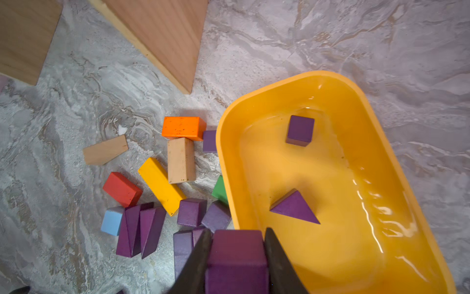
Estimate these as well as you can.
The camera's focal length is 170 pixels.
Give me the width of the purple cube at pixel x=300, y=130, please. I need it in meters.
0.030

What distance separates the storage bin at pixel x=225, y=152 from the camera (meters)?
0.197

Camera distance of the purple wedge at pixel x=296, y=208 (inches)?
7.5

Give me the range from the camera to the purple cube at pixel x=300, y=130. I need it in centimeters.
20.7

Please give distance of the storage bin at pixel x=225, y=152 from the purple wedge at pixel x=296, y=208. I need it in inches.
4.0

